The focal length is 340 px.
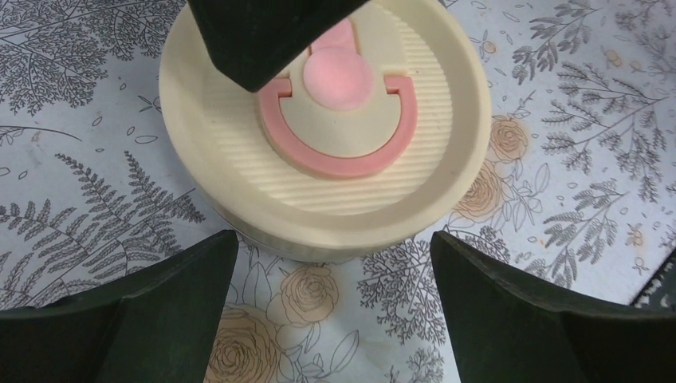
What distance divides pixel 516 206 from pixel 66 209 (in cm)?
22.3

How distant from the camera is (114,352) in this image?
0.227 ft

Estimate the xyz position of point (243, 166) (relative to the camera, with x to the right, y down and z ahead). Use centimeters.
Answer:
(-2.9, -0.9, 10.4)

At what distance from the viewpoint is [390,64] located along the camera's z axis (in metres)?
0.121

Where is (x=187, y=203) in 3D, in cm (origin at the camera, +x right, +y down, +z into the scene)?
(-7.1, 0.4, 15.8)

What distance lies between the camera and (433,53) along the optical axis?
0.129 meters

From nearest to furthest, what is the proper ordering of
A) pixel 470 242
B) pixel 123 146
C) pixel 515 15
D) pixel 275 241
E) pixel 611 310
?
1. pixel 611 310
2. pixel 275 241
3. pixel 123 146
4. pixel 470 242
5. pixel 515 15

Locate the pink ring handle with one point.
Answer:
[343, 163]

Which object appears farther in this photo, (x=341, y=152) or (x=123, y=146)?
(x=123, y=146)

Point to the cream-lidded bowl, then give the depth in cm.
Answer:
(239, 160), 10.4 cm

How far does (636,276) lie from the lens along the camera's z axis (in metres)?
0.196

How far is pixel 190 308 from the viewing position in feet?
0.342

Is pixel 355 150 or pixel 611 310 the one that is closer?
pixel 611 310

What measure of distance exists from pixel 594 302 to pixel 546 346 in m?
0.019

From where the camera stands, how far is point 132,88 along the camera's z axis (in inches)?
6.62

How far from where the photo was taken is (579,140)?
215 mm

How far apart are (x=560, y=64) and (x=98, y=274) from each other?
29.3 cm

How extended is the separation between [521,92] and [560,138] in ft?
0.122

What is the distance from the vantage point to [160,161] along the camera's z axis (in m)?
0.161
